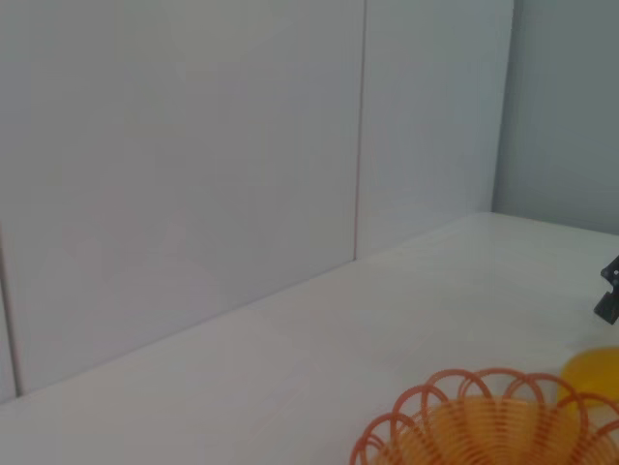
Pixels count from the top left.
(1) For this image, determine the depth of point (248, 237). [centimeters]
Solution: 53.5
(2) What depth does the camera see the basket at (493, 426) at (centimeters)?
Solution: 34.5
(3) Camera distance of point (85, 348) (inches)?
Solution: 17.1
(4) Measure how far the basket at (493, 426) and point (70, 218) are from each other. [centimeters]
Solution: 30.0
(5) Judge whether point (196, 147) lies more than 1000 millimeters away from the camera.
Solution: No.
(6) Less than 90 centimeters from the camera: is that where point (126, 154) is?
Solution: Yes.
